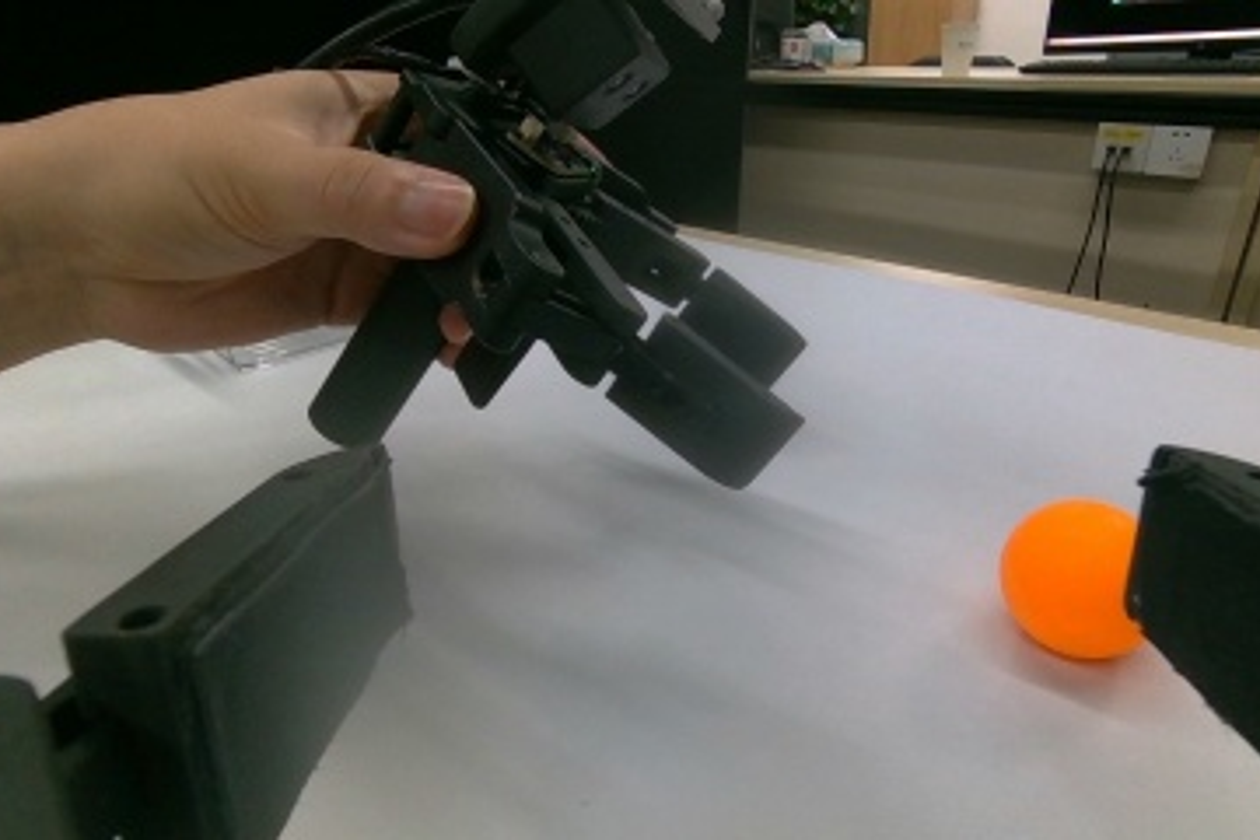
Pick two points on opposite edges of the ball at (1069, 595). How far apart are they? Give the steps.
True size ≈ 4.0 cm
Edge pixels: (1064, 498), (1073, 659)
Apparent size = √((1073 − 1064)² + (659 − 498)²) = 161 px
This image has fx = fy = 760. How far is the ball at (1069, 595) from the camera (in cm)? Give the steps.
Distance from the camera = focal length × true size ÷ apparent size = 760 × 4.0 ÷ 161 = 18.9 cm
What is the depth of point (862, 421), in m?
0.318
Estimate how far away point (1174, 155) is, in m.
1.276
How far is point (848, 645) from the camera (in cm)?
20.2
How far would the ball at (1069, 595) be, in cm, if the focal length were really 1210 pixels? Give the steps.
Distance from the camera = focal length × true size ÷ apparent size = 1210 × 4.0 ÷ 161 = 30.1 cm
